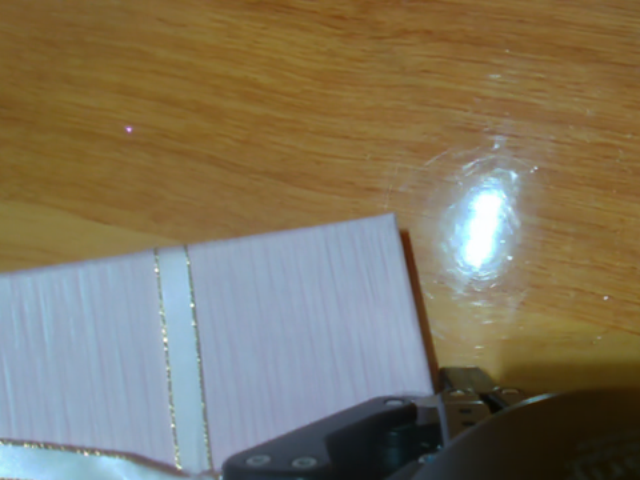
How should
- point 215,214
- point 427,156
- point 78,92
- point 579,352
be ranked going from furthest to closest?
1. point 78,92
2. point 215,214
3. point 427,156
4. point 579,352

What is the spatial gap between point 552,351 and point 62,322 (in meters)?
0.175

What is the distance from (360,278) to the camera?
7.76 inches

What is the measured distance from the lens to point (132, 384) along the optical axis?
0.661ft

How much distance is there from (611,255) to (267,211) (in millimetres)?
139

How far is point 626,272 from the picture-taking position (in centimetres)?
21.9

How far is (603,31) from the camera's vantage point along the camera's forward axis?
0.228m

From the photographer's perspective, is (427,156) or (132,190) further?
(132,190)

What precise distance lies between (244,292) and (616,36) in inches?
6.70

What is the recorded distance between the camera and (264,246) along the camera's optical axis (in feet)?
0.662

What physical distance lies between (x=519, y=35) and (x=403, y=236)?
0.303ft

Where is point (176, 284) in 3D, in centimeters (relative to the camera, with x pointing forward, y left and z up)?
(20.4, 4.7, -1.5)

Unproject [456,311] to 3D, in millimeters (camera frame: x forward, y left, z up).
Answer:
(235, -54, -28)

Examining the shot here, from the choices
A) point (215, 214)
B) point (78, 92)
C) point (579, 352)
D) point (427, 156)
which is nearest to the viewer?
point (579, 352)

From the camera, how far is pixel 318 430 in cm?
11.9

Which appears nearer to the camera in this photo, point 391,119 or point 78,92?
point 391,119

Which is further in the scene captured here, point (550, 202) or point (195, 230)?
point (195, 230)

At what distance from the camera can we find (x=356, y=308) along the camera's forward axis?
0.196 meters

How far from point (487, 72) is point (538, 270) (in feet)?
0.266

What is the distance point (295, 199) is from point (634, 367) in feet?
0.484

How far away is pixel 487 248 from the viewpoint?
0.233 m

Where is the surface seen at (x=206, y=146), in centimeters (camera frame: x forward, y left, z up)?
(27.1, 5.0, 4.2)

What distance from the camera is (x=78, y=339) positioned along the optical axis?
0.674 feet
